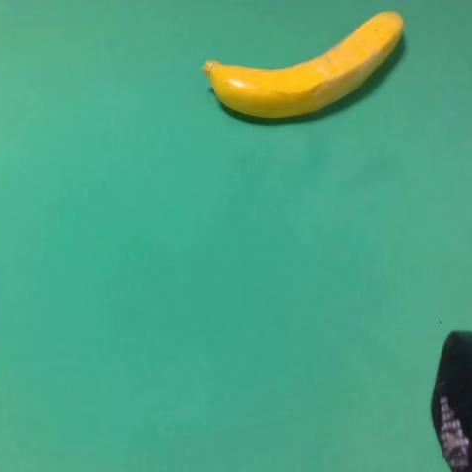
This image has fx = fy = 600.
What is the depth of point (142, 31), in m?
0.53
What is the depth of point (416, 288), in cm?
39.4
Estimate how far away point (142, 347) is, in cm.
37.2
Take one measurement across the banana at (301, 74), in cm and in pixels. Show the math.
Physical size: about 15.2 cm
Edges: (219, 98), (393, 49)
Size in pixels = sqrt((393 - 219)^2 + (98 - 49)^2) = 181 px
